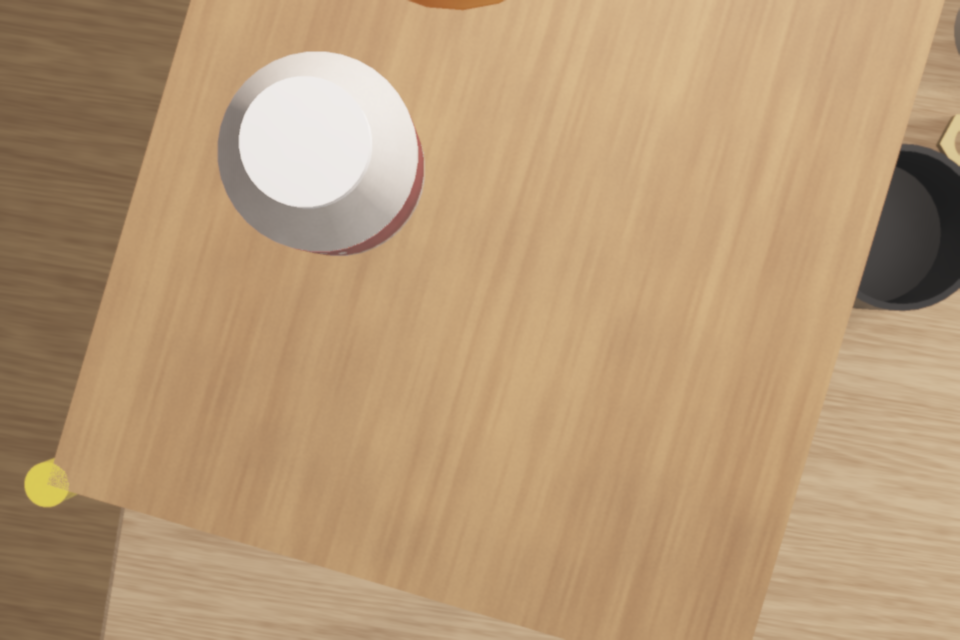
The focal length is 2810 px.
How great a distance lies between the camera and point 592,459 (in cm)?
79.5

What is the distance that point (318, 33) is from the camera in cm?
79.4

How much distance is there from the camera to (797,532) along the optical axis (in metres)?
1.282

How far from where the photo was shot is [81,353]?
2202 millimetres

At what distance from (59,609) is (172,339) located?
1.447m

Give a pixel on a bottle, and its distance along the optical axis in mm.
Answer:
[321,155], 646 mm

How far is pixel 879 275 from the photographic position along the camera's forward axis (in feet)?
4.189

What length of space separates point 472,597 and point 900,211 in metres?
0.534

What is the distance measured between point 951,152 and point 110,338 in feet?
1.883

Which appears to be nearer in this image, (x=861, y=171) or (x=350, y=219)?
(x=350, y=219)

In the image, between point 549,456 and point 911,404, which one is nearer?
point 549,456

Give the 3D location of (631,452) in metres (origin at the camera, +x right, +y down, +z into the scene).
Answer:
(0.043, 0.037, 0.795)

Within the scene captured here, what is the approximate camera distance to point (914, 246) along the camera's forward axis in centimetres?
127.7

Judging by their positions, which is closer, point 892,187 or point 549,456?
point 549,456

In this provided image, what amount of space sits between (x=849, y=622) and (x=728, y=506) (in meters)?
0.505

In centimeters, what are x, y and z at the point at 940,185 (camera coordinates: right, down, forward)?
(20.2, -5.9, 123.5)

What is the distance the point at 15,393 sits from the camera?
2.203m

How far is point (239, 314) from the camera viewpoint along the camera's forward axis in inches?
31.29
